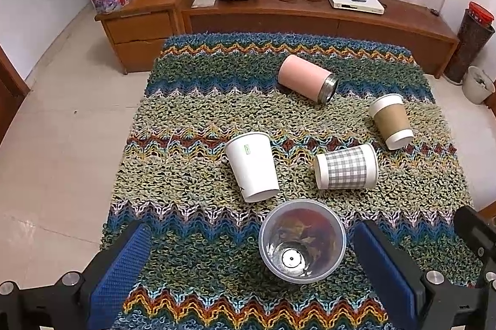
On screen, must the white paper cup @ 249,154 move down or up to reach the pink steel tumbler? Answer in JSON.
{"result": "up"}
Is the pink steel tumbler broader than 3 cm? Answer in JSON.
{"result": true}
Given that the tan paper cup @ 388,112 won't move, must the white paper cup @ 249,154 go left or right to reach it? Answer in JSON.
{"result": "right"}
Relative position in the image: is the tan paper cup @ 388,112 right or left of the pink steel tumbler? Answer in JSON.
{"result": "right"}
